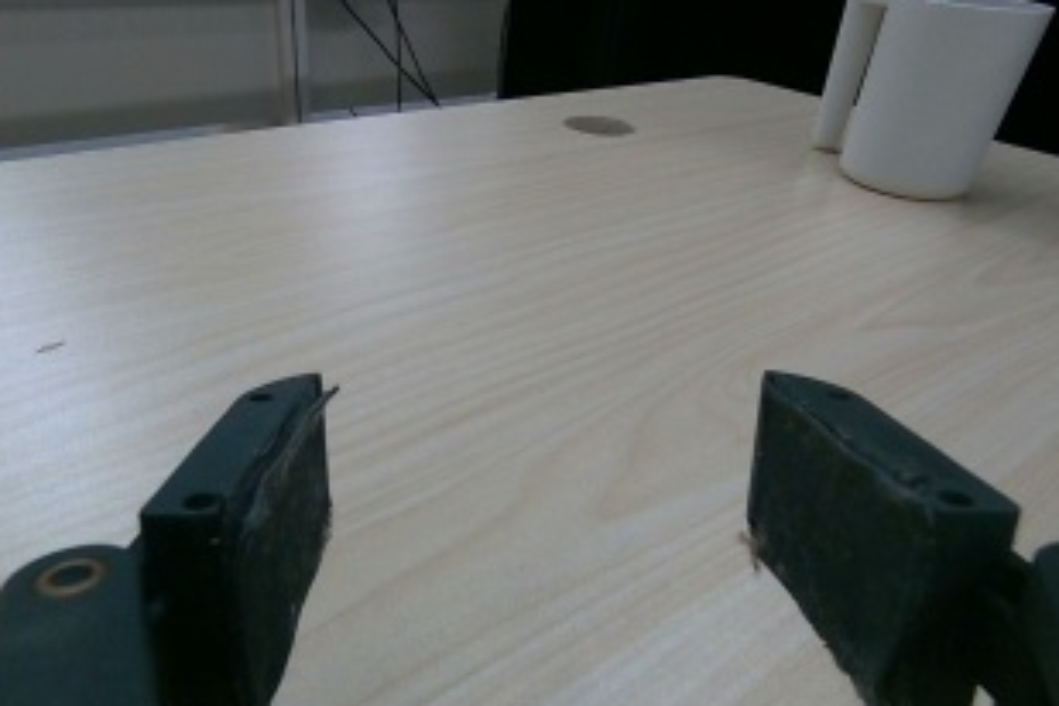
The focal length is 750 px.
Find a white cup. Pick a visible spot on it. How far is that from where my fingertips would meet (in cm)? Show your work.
Where the fingertips would meet: pixel (546, 419), depth: about 11.4 cm
White cup: pixel (951, 46), depth: about 36.0 cm
Forward = object depth - fingertip depth = 36.0 - 11.4 = 24.6 cm
Right of the fingertips: about 21.9 cm
Down from the fingertips: about -16.6 cm
Straight-line distance = sqrt(forward^2 + right^2 + down^2) = sqrt(24.6^2 + 21.9^2 + (-16.6)^2) = 36.9 cm
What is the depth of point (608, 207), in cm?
37.1
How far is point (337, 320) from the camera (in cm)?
26.0
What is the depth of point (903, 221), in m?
0.378
